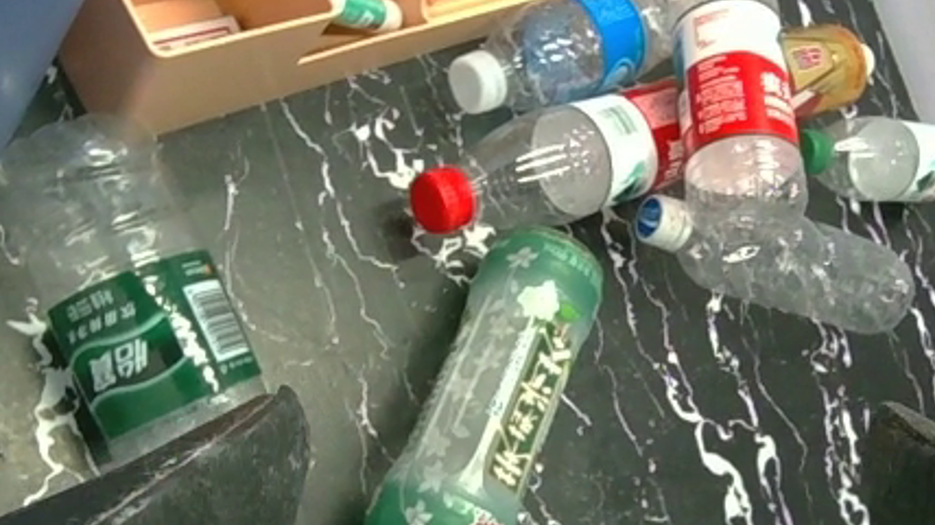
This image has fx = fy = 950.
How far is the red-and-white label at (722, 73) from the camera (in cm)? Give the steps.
Real size: about 5.3 cm
Edge pixels: (686, 78), (784, 67)
Size in pixels = sqrt((784 - 686)^2 + (78 - 67)^2) = 99 px
Distance = focal length * real size / size in pixels = 950 * 5.3 / 99 = 50.9 cm
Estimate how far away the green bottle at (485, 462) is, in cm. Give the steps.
Real size: about 5.4 cm
Edge pixels: (416, 431), (527, 482)
Size in pixels = sqrt((527 - 416)^2 + (482 - 431)^2) = 122 px
Distance = focal length * real size / size in pixels = 950 * 5.4 / 122 = 42.0 cm
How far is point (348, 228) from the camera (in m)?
0.47
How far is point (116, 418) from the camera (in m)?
0.35
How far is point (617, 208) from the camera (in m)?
0.59
